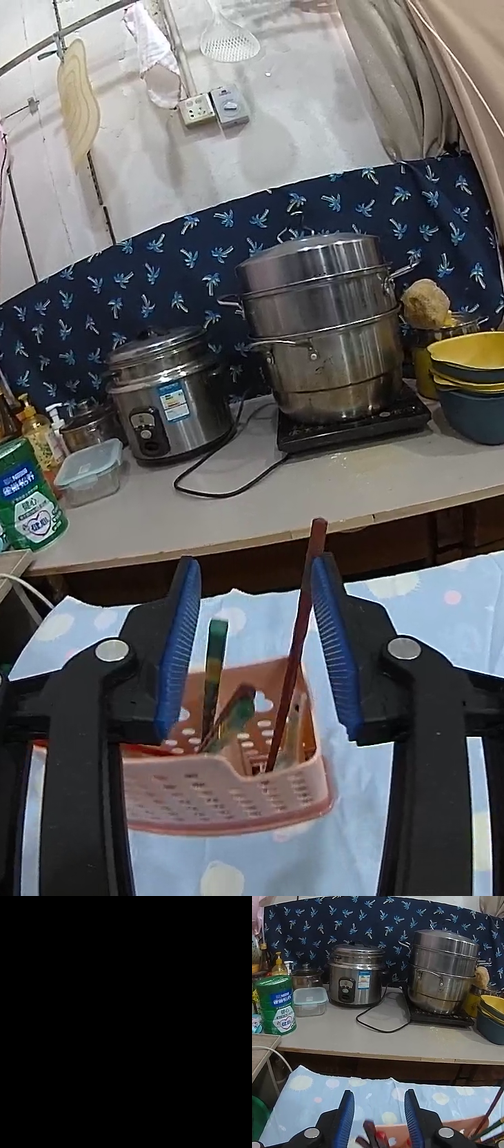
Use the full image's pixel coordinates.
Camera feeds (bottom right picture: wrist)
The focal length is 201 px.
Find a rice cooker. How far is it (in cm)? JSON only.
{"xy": [357, 979], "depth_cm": 77.0}
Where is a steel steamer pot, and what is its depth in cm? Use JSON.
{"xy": [441, 971], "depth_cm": 67.4}
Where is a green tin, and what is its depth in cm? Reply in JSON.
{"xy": [277, 1005], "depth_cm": 56.6}
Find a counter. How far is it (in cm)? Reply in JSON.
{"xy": [410, 1043], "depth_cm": 66.2}
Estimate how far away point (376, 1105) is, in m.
0.447
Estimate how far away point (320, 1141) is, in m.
0.072
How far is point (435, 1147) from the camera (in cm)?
7.1
